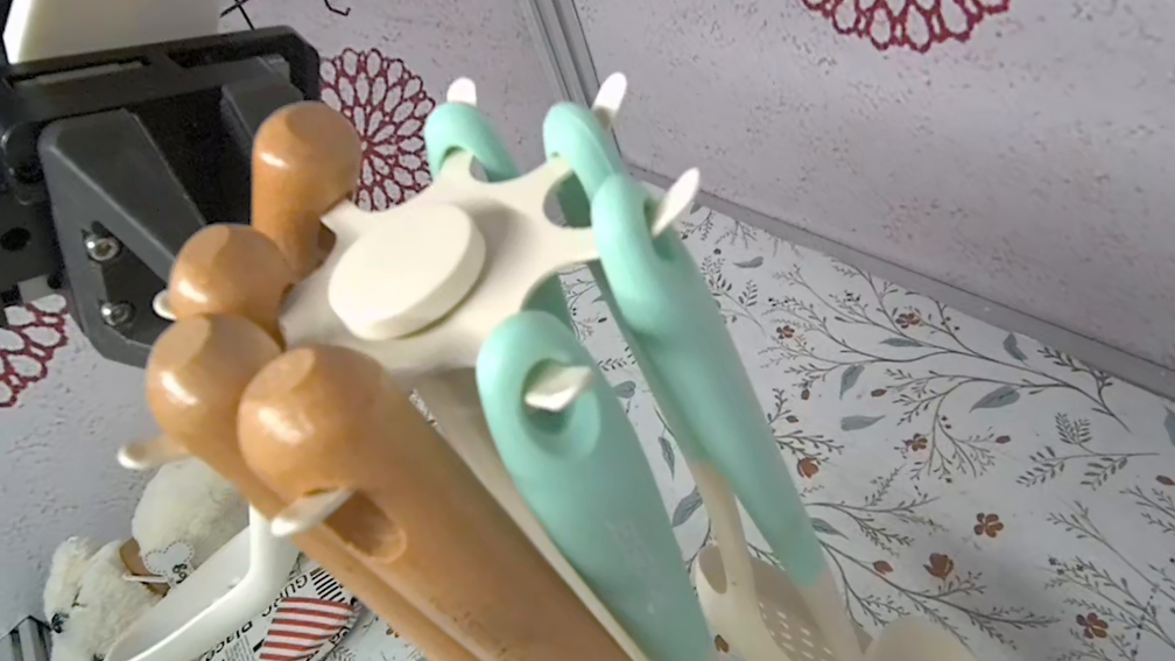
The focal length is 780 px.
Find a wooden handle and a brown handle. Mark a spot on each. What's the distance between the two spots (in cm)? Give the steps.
Wooden handle: pixel (303, 145), depth ≈ 15.0 cm
Brown handle: pixel (233, 275), depth ≈ 13.7 cm
Difference in the image plane ≈ 2.6 cm
Depth difference = 15.0 - 13.7 = 1.3 cm
Straight-line distance = sqrt(difference in the image plane^2 + depth difference^2) = sqrt(2.6^2 + 1.3^2) = 2.9 cm
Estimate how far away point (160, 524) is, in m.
0.607
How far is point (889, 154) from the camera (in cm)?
62.2
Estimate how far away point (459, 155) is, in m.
0.154
